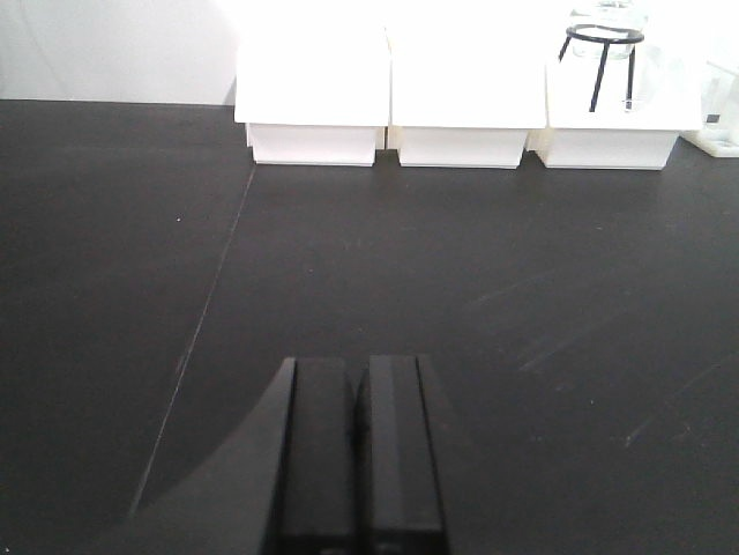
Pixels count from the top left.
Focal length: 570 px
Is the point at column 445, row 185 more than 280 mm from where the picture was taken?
yes
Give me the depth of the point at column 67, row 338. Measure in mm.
~373 mm
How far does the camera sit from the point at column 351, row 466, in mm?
~83 mm
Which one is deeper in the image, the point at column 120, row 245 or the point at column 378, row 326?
the point at column 120, row 245
